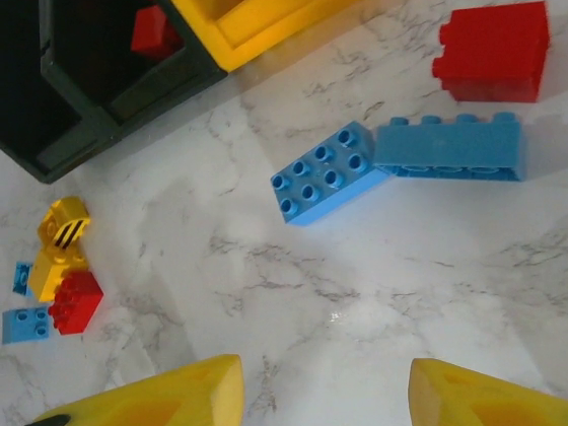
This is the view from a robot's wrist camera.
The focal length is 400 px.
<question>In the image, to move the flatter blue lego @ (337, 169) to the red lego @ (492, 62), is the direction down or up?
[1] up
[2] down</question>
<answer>1</answer>
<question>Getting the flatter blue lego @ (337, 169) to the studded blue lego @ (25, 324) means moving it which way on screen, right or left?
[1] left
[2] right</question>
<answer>1</answer>
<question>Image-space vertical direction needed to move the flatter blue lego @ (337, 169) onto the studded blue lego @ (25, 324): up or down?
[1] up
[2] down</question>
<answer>2</answer>
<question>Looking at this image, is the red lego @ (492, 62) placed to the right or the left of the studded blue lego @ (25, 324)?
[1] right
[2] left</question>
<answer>1</answer>
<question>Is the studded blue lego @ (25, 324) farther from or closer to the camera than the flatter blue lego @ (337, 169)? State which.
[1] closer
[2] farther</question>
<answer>2</answer>
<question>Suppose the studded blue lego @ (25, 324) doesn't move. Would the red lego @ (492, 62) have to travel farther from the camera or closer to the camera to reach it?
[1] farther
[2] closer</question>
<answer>1</answer>
